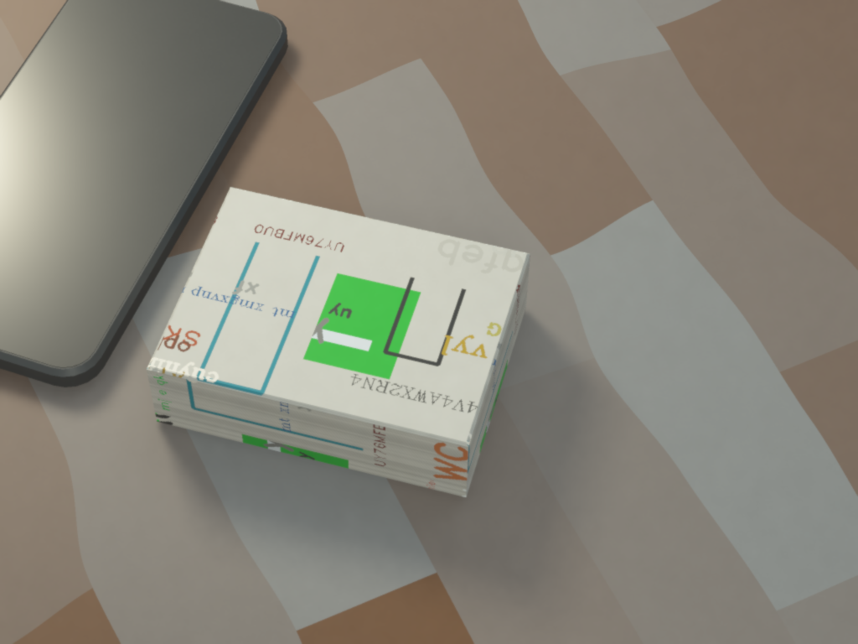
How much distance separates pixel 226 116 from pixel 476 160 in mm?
78

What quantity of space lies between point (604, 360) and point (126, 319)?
136mm

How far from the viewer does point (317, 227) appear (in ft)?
1.679

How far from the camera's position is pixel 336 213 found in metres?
0.515

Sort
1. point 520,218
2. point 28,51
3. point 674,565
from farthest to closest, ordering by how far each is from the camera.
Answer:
point 28,51, point 520,218, point 674,565

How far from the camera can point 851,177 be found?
559 millimetres

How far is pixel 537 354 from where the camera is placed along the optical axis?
0.519 metres

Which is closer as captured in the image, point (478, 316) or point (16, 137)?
point (478, 316)

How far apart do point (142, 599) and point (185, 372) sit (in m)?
0.060

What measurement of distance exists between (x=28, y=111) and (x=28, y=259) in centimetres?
5.9

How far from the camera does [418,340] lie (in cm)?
48.9

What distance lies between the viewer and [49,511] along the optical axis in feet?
1.597

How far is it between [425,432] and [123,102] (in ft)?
0.534

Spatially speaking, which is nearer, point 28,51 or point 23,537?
point 23,537

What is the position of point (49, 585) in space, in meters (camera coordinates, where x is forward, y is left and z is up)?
(0.474, 0.098, -0.068)

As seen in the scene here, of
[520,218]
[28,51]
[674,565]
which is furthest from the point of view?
[28,51]

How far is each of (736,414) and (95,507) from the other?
0.578ft

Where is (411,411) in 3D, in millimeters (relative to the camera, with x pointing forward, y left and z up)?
(475, 4, -23)

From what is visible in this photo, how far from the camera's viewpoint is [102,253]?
529 mm

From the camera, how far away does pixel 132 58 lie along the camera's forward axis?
1.890 feet

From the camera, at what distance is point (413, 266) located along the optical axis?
1.653 feet

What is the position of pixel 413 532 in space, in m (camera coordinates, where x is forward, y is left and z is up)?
(0.484, 0.004, -0.055)

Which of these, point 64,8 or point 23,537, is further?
point 64,8
